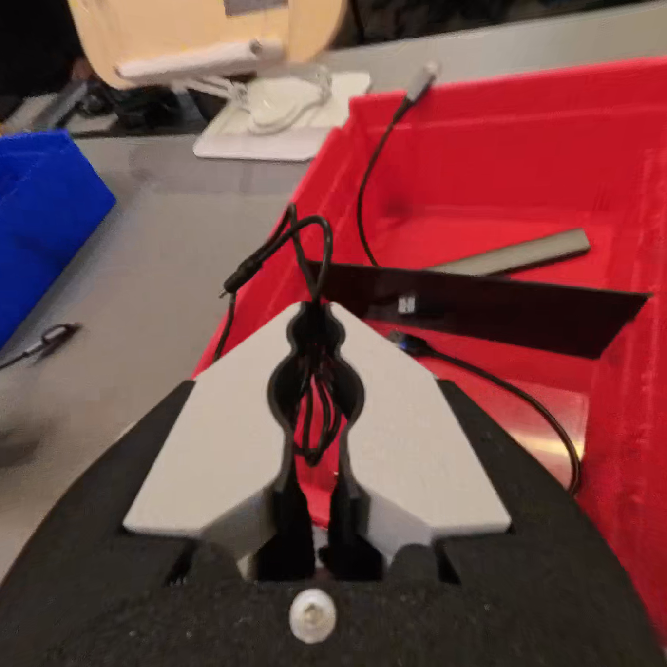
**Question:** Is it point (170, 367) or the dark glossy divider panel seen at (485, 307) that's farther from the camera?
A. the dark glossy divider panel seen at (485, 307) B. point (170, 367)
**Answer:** B.

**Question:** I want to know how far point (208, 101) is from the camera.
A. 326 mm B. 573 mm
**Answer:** B.

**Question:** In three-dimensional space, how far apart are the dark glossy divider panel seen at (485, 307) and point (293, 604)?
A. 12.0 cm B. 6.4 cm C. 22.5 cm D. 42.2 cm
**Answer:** C.

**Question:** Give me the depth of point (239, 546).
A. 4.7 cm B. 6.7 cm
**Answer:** B.

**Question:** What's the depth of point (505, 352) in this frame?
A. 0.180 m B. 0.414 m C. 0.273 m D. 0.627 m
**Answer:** C.

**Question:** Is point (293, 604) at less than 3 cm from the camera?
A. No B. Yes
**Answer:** A.

